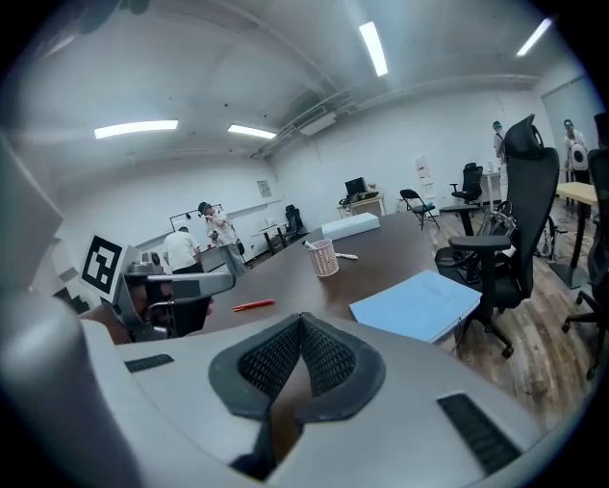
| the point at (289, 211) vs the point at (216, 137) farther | point at (289, 211) |
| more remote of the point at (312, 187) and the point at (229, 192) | point at (312, 187) |
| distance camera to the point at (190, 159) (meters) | 2.6 |
